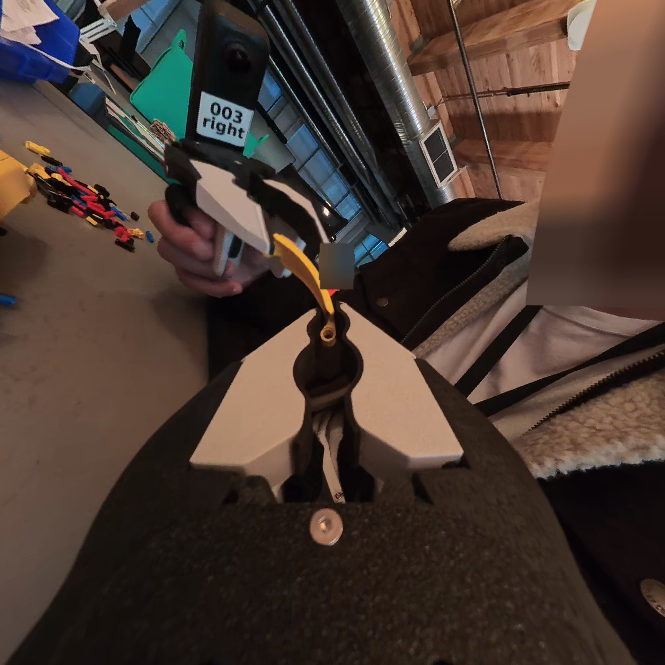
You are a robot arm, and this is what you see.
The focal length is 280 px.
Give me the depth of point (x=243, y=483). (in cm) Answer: 6.0 cm.
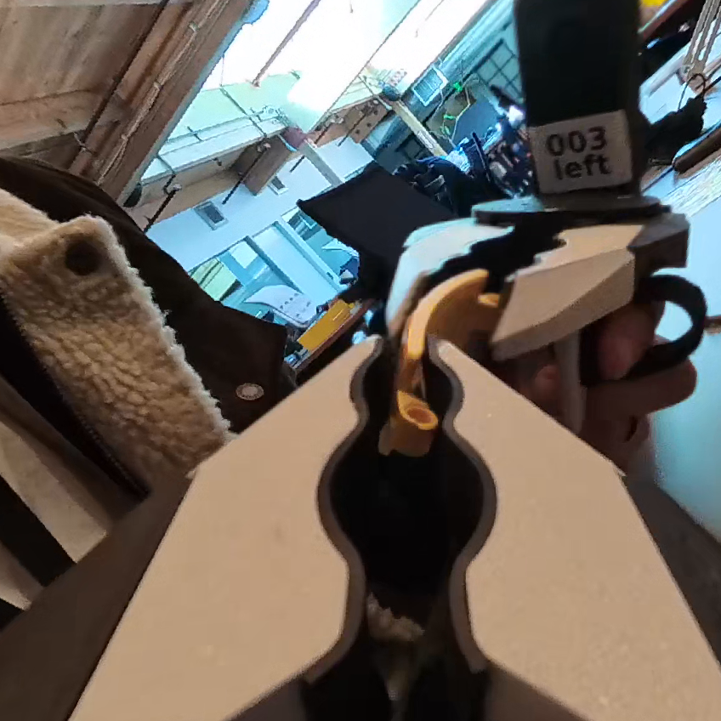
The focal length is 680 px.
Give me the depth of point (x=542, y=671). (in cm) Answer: 6.5 cm.
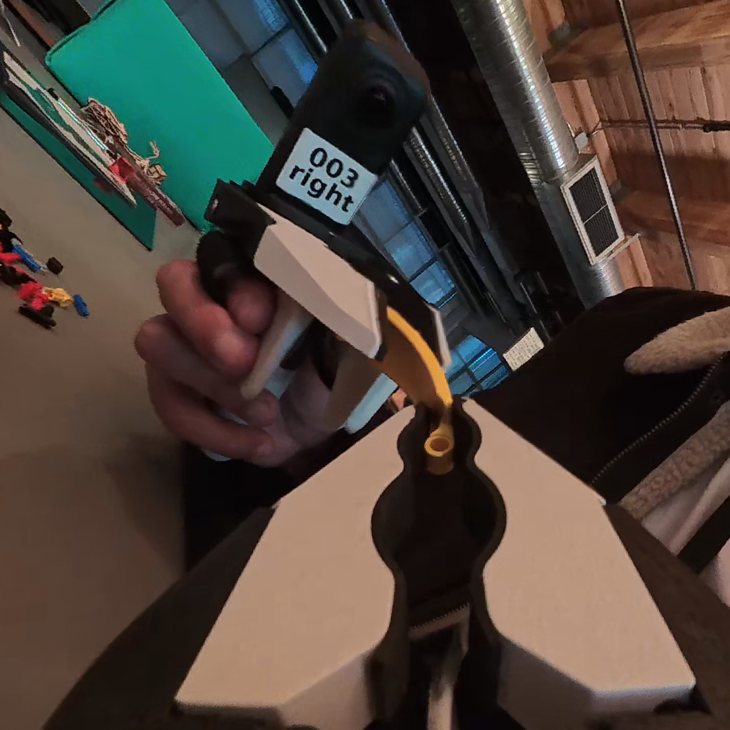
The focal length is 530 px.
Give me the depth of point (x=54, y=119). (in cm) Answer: 82.1 cm.
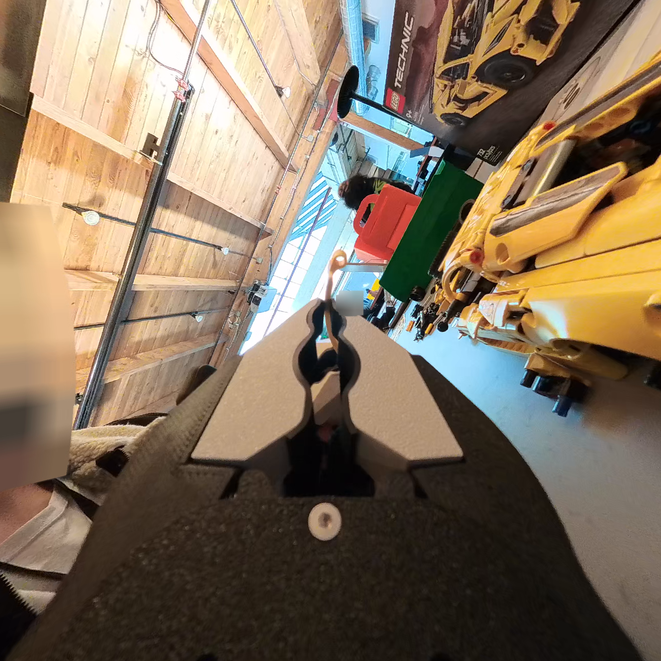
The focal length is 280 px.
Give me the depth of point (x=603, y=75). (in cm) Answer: 20.8 cm.
